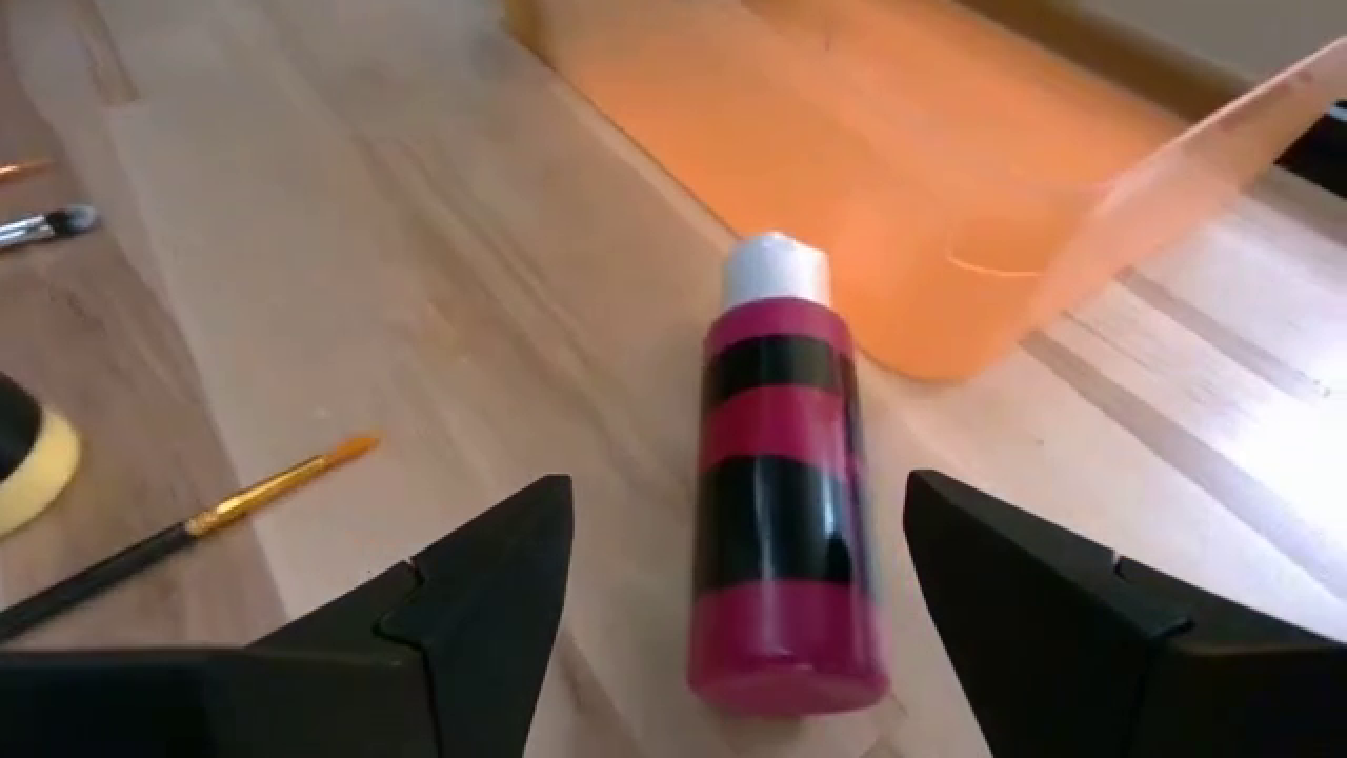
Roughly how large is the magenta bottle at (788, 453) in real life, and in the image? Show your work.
Actual size ≈ 9.3 cm
Opposite edges: (788, 238), (788, 714)
Size in the image = 714 - 238 = 476 px
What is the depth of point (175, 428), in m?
0.159
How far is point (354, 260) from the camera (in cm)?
19.4
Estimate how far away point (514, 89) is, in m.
0.250
